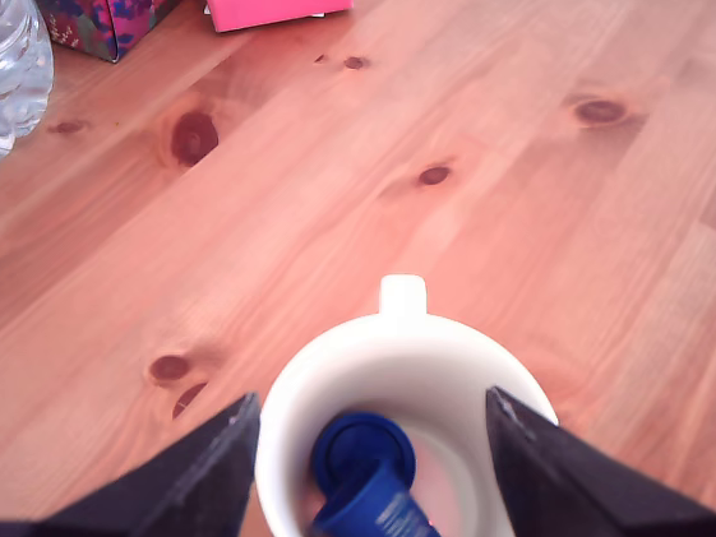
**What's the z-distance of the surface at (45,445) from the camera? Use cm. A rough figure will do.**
About 23cm

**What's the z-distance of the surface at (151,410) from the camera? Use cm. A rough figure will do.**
About 24cm

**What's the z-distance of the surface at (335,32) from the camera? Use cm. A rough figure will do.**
About 37cm

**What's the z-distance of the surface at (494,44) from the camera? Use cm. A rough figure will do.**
About 36cm

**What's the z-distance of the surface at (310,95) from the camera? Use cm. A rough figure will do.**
About 34cm

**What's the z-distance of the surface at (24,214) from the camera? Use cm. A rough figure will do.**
About 29cm

